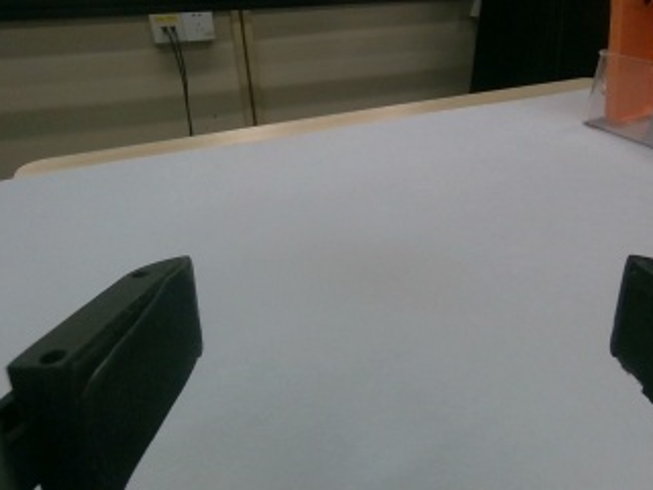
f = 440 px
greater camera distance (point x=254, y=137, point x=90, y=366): Point x=254, y=137.
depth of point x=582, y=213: 30.2 cm.
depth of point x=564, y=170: 36.1 cm.
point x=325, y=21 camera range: 149.3 cm.
